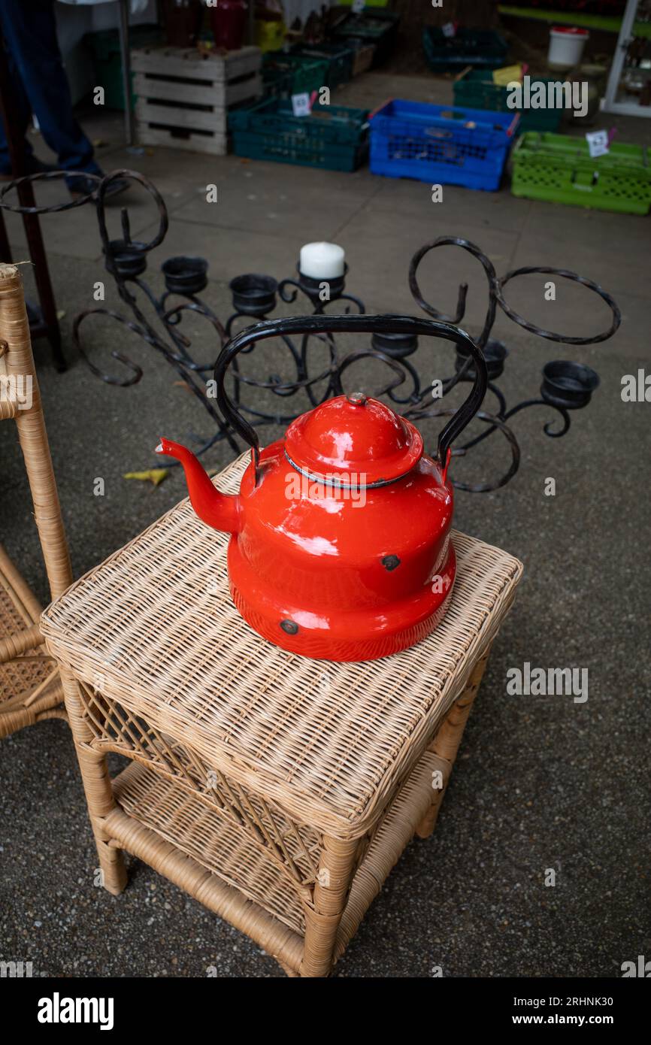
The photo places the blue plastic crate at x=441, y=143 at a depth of 3.74 m.
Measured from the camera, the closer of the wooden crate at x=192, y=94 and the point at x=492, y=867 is the point at x=492, y=867.
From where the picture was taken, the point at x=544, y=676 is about 1.99 m away.
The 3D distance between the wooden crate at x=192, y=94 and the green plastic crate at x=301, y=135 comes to 0.46 m.
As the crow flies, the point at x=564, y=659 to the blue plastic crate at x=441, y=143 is 2.46 m.
